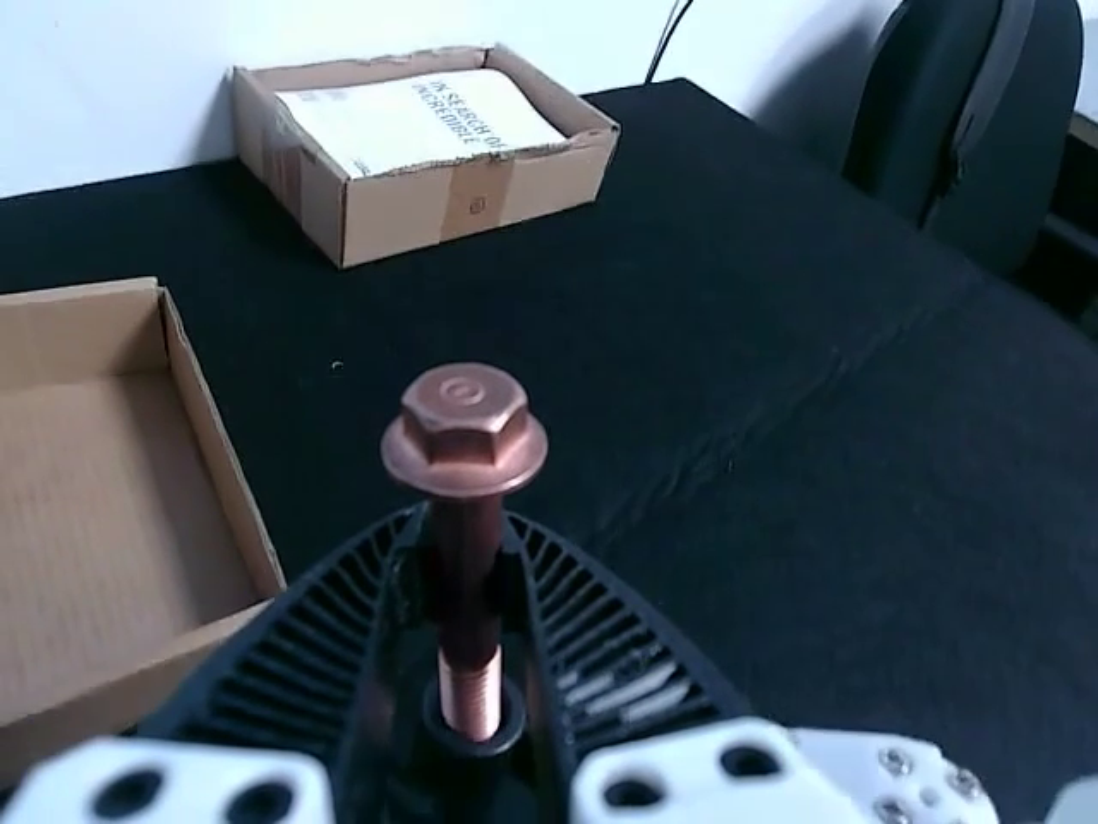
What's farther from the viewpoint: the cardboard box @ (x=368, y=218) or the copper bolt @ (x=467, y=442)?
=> the cardboard box
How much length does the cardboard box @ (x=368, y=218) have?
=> 201 millimetres
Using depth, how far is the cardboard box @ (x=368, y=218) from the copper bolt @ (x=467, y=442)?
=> 297 millimetres
